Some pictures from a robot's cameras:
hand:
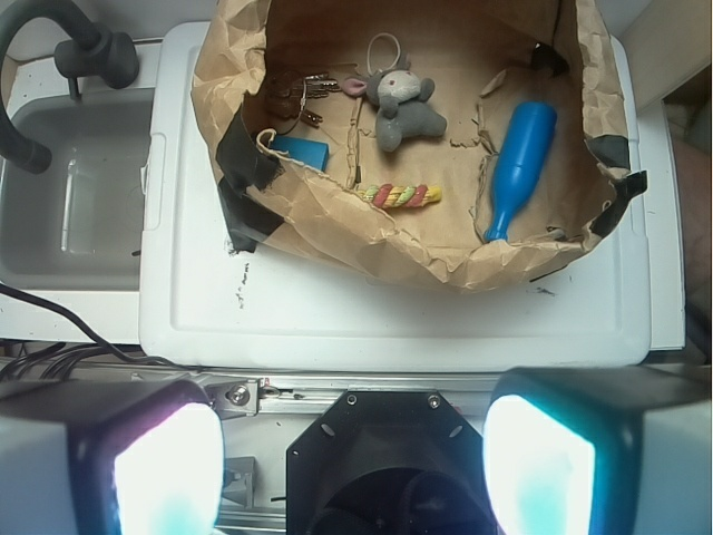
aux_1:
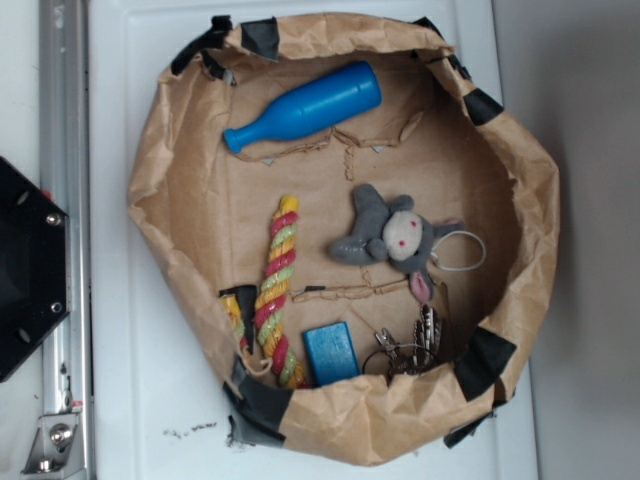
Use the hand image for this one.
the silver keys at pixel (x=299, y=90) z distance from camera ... 30.0cm
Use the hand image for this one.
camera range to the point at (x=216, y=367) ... 29.1cm
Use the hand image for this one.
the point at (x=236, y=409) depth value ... 28.5cm
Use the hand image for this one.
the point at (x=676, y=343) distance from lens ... 27.8cm
